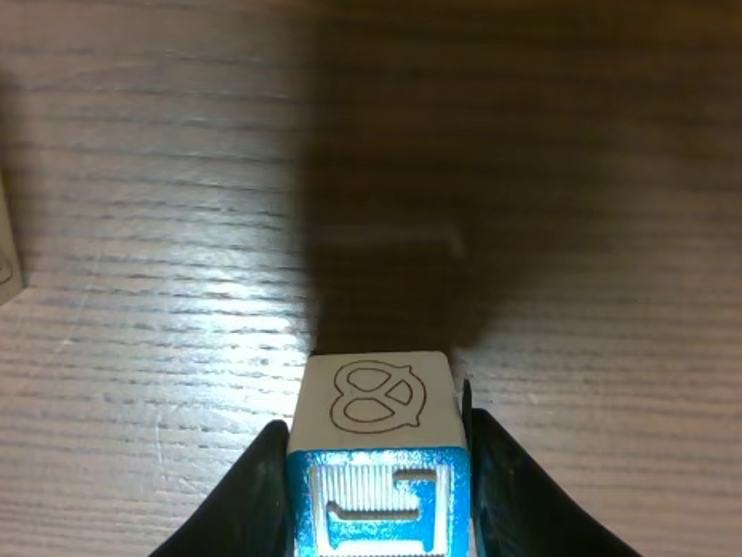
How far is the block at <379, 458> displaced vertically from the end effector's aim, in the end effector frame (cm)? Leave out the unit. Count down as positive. -1.1
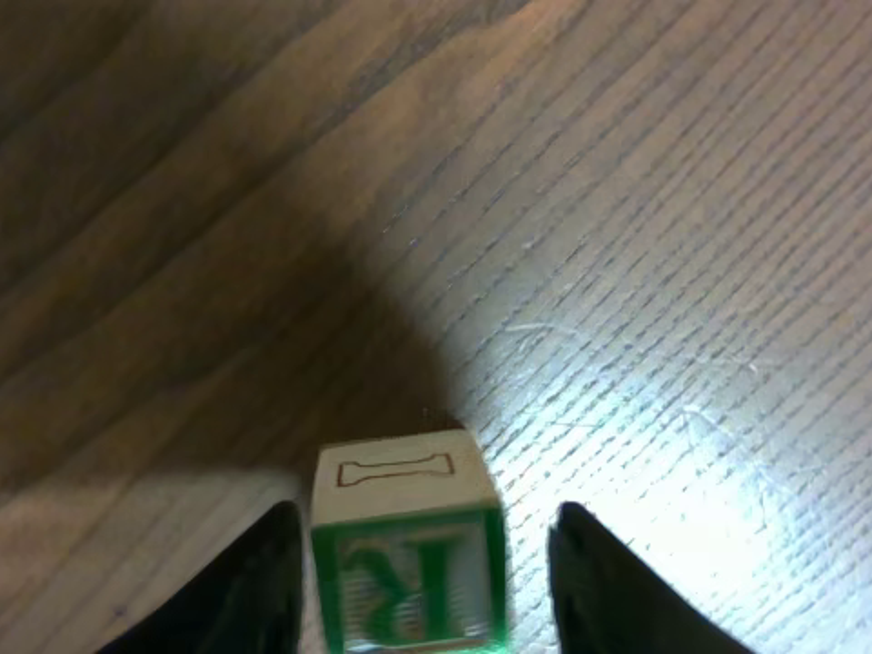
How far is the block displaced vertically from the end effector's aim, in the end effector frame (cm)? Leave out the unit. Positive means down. -1.2
